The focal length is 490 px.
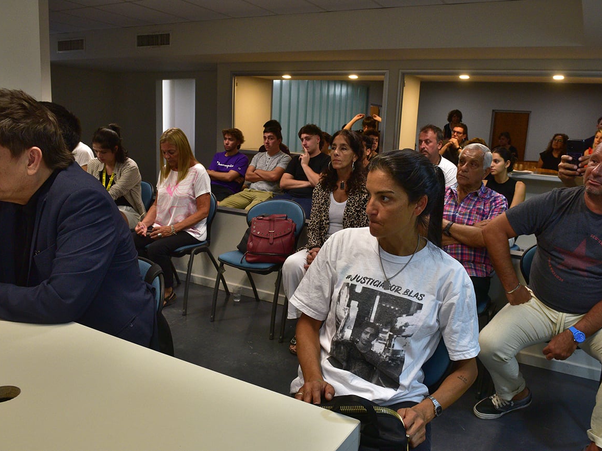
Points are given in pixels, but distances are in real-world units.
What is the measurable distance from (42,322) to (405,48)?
15.6 ft

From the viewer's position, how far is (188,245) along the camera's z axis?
357 cm

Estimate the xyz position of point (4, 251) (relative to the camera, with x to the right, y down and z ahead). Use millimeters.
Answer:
(-887, 79, 1458)

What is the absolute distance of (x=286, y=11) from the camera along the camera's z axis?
217 inches

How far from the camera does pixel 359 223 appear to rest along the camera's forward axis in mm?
2925

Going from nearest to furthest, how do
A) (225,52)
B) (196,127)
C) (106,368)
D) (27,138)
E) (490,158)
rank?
(106,368) → (27,138) → (490,158) → (225,52) → (196,127)

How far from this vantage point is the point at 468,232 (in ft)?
8.69

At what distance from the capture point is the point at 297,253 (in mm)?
3103

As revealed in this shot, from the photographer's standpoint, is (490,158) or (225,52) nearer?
(490,158)

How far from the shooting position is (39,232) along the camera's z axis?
4.50 feet

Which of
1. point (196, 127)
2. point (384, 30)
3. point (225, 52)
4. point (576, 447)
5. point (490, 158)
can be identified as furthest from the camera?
point (196, 127)

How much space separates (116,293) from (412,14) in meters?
4.63

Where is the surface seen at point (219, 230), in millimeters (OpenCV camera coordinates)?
(-659, 40, 3924)

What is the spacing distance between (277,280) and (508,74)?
386 cm

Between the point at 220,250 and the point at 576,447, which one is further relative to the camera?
the point at 220,250

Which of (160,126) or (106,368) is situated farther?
(160,126)

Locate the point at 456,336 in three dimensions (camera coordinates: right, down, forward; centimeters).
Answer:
(43, 31, 136)

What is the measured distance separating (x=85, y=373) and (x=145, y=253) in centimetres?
282

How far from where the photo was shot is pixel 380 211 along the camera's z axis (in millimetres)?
1394

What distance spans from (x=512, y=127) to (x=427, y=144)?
593cm

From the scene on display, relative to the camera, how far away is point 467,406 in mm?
2506

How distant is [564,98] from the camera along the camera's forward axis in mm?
8458

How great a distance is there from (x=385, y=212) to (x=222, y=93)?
640cm
